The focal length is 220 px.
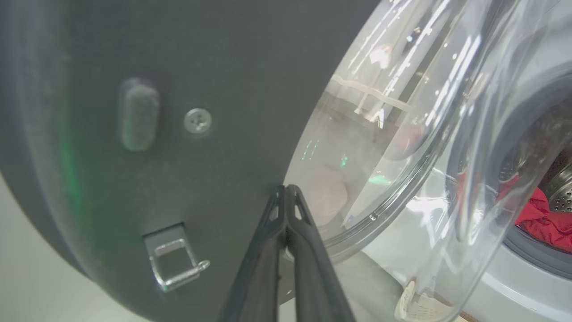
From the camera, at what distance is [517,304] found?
39.2 centimetres
